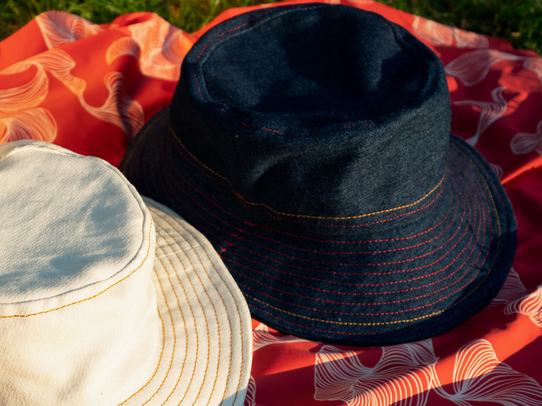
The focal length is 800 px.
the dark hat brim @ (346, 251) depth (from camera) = 658 mm.
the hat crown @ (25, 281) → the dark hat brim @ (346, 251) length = 273 mm.
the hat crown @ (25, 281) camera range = 529 mm.
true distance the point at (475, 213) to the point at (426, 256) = 98 mm.
